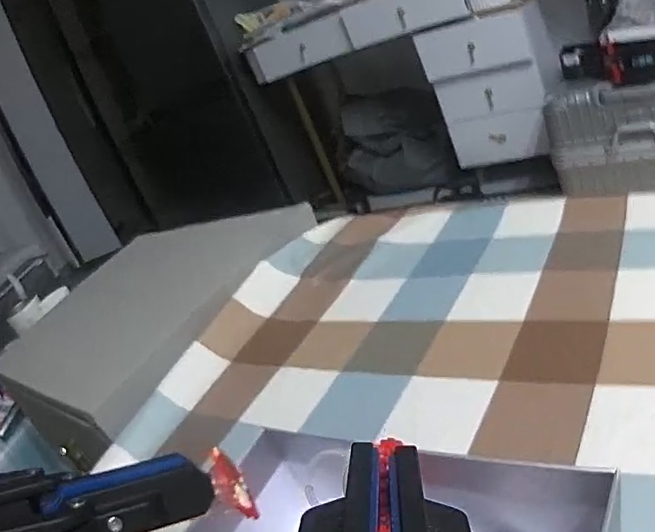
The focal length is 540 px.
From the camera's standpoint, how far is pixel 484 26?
140.3 centimetres

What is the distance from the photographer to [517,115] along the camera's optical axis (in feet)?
4.969

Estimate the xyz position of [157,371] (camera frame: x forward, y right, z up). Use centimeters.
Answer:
(47.3, -15.9, -9.4)

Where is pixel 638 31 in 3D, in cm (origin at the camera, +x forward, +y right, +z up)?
(102.3, 70.7, 57.8)

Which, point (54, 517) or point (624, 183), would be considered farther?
point (624, 183)

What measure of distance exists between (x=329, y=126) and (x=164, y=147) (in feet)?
2.460

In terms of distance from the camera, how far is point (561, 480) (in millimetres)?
180

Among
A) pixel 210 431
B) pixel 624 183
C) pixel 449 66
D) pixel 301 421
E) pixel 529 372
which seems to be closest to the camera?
pixel 529 372

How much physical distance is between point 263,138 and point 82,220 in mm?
1560

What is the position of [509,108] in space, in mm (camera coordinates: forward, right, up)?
(1515, 539, 488)

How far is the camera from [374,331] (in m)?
0.435

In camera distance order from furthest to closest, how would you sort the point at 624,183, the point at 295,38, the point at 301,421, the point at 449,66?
1. the point at 295,38
2. the point at 449,66
3. the point at 624,183
4. the point at 301,421

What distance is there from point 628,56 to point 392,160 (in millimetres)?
976

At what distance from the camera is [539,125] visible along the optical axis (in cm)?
149.4

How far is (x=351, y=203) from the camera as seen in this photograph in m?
2.081

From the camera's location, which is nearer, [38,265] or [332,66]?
[38,265]

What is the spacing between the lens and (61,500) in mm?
151

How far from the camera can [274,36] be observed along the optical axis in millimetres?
1741

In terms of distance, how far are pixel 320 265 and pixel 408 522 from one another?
0.492m

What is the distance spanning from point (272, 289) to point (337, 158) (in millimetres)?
1594

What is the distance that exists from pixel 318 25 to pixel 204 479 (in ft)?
5.569

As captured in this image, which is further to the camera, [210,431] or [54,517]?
[210,431]

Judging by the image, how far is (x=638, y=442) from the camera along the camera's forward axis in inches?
9.24
